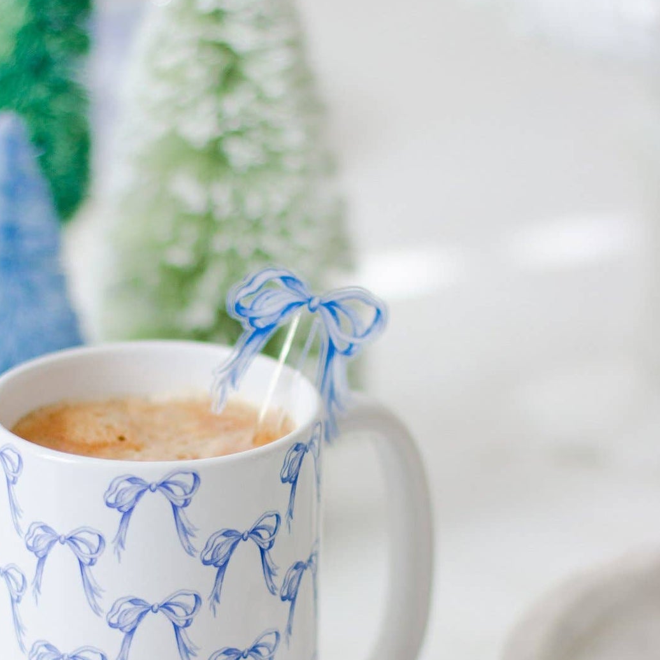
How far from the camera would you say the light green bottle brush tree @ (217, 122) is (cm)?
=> 77.4
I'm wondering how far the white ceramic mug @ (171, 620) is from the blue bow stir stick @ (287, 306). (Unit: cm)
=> 8.5
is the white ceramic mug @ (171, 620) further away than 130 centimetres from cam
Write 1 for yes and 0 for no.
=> 0
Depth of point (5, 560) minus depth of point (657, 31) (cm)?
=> -18.6
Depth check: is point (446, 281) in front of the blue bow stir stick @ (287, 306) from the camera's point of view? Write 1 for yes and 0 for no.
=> 0
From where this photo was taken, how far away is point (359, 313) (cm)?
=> 59.9
